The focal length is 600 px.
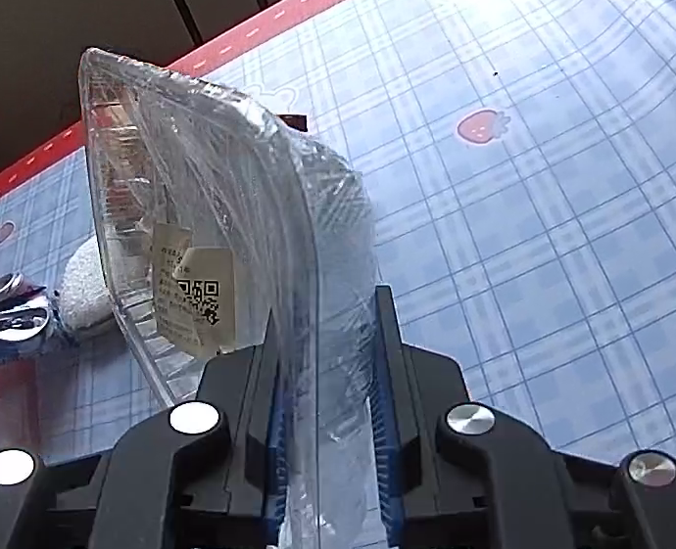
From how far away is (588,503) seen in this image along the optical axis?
0.236 ft

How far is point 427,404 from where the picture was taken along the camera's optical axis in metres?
0.088

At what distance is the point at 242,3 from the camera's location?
1258mm

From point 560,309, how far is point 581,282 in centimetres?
1.6

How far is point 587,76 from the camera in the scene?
0.304 meters

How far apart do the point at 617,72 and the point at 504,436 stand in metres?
0.283

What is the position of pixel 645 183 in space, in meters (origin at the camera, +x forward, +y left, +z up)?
(0.262, -0.148, 0.038)

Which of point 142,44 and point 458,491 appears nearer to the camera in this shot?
point 458,491

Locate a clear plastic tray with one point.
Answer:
(215,204)

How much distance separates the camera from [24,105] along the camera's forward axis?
4.145ft

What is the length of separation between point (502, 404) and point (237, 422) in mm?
190

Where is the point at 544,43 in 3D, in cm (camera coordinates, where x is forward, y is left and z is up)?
(32.8, -12.6, 13.5)

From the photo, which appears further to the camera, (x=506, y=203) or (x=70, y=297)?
(x=70, y=297)

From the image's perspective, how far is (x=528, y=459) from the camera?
74mm

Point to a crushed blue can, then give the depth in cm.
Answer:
[5,326], 35.9 cm

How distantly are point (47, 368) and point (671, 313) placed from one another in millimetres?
390

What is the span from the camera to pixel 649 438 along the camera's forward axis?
0.215m

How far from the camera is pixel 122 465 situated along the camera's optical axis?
72mm

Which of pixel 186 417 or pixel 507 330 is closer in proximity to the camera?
pixel 186 417

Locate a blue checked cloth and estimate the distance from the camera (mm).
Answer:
[674,281], 236 mm
